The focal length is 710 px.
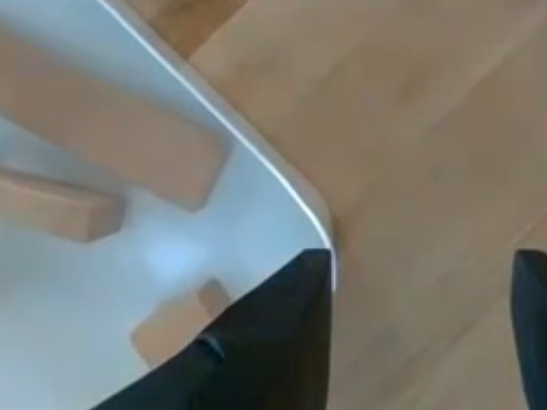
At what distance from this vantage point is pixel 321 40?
0.922 ft

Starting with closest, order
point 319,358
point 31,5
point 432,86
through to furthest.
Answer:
point 319,358 < point 432,86 < point 31,5

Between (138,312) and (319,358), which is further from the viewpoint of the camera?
(138,312)

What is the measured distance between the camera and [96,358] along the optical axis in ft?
1.016

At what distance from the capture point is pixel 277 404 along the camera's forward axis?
6.6cm

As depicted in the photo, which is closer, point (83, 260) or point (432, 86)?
point (432, 86)

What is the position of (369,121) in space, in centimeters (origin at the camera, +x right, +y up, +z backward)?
(3.9, 3.4, -28.0)

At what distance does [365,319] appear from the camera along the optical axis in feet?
0.944

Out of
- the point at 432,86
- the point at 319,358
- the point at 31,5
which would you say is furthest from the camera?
the point at 31,5

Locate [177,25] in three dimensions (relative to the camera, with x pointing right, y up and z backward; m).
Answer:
(-0.038, 0.074, -0.292)

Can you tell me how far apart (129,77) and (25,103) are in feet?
0.143

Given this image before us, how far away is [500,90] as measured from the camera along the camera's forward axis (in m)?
0.269

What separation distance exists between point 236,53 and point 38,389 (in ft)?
0.515

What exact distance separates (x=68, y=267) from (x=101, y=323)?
0.089ft

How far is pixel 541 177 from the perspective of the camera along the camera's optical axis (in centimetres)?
26.8

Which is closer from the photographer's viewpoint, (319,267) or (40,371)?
(319,267)

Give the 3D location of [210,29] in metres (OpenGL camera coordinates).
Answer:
(-0.025, 0.072, -0.290)

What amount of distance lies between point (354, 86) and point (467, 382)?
12.8cm

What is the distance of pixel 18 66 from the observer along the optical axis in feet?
0.982

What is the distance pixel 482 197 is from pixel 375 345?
0.243 ft

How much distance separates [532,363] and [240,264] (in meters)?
0.205

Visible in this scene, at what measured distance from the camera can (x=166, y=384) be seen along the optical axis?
68mm

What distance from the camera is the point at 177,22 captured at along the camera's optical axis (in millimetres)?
292
